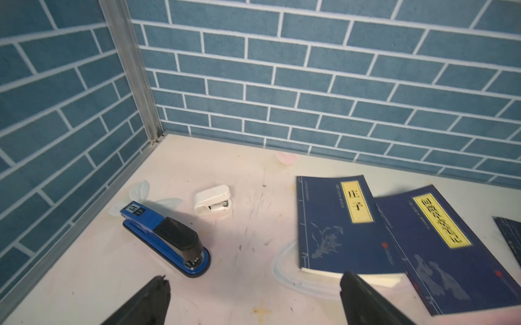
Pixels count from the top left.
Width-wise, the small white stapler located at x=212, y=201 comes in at 2 inches.
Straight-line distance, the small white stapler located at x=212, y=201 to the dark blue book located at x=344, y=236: 9 inches.
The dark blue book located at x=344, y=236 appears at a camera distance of 11 inches.
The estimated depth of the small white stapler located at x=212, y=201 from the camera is 12 inches.
